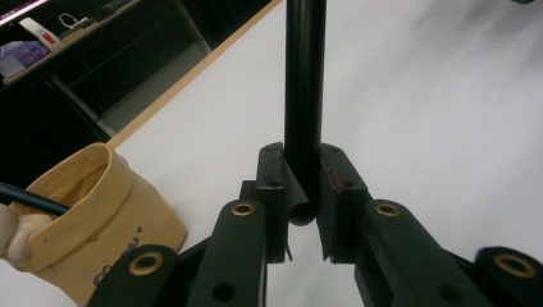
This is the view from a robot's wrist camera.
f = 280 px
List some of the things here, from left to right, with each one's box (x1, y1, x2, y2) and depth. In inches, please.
purple bag: [0, 41, 50, 68]; 35.6 in
tan pot: [9, 143, 186, 306]; 6.0 in

